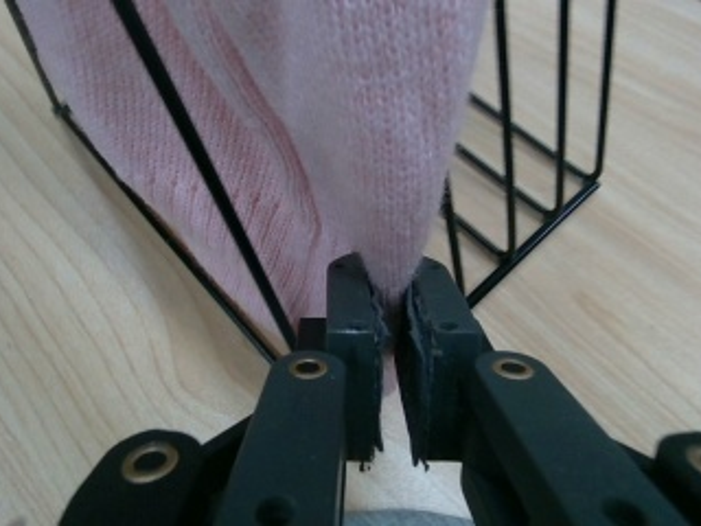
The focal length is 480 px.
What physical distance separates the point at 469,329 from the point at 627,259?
15.6cm

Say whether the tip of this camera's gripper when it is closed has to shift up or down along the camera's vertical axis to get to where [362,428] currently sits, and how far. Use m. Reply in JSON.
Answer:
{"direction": "down", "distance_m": 0.021}

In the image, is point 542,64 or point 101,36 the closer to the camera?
point 101,36

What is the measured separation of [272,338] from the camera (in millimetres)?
168

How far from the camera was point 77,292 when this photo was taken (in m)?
0.173

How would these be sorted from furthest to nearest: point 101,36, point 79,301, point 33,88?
point 33,88
point 79,301
point 101,36

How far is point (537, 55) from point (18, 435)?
0.289 meters

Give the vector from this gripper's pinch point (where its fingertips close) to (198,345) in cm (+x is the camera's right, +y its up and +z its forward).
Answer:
(-6.0, -2.2, 5.3)

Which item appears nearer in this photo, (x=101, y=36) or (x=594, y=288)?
(x=101, y=36)

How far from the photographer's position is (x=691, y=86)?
0.256 meters

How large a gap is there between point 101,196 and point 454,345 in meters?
0.175

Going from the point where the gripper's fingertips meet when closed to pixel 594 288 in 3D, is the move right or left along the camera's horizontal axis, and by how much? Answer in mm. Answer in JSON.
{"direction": "right", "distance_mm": 89}

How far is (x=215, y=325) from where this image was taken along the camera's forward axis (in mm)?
170

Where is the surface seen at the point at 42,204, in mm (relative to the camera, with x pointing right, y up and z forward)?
(-125, 24, 191)

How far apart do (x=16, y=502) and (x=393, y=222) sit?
0.469ft

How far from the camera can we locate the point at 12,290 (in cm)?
17.1

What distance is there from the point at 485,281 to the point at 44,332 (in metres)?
0.162

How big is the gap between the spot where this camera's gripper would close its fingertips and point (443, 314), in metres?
0.035

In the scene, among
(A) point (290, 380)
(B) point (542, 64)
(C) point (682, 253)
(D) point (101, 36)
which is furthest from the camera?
(B) point (542, 64)

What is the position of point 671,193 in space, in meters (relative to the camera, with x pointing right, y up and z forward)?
(0.146, 0.031, 0.217)

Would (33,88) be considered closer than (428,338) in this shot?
No

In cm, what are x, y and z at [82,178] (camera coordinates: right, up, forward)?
(-11.4, 3.6, 19.9)

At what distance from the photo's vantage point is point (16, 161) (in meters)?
0.201

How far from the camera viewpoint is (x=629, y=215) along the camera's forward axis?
20.9cm

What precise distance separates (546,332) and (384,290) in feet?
0.366

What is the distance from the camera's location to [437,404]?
7.5 cm

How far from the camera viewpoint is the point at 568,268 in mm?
193
